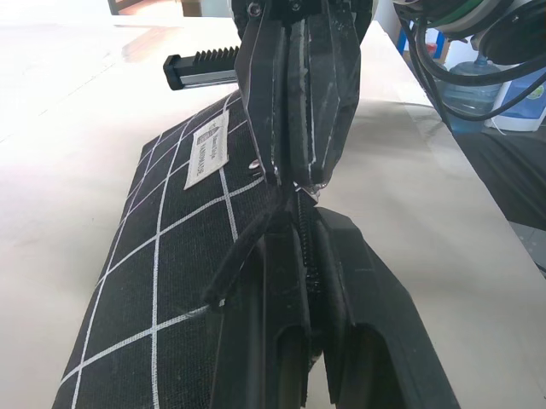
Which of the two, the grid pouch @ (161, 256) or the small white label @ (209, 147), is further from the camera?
Probably the small white label.
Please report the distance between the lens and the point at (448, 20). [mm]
It's 231 mm away.
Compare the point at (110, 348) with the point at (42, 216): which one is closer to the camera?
The point at (110, 348), it seems.
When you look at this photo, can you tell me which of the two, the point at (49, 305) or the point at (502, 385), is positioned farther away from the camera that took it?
My answer is the point at (49, 305).
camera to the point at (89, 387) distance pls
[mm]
About 118 mm from the camera.
